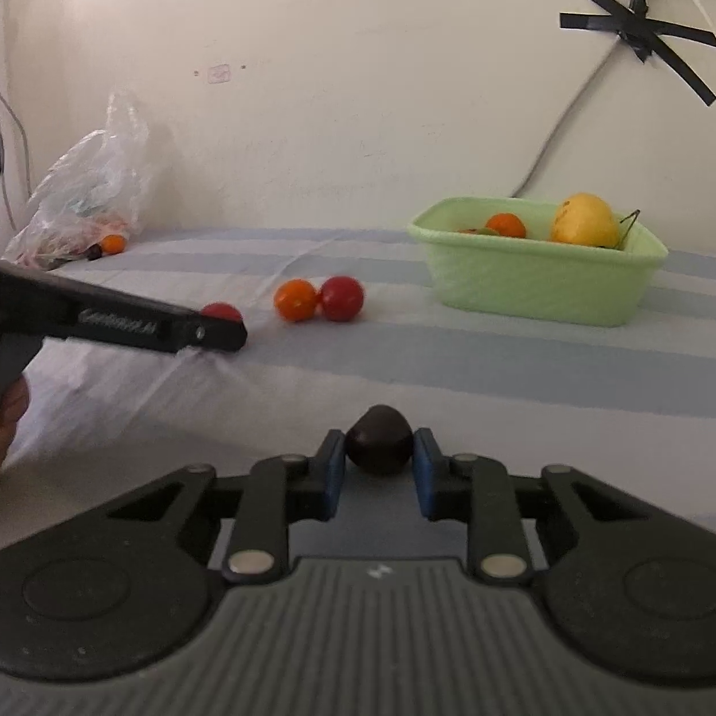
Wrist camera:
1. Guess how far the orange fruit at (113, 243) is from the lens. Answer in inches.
19.2 inches
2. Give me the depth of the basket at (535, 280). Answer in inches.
9.4 inches
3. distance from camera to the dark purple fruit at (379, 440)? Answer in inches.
5.4 inches
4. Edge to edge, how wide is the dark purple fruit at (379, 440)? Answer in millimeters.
22 millimeters
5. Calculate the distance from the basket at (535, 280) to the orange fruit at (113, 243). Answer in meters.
0.524 meters
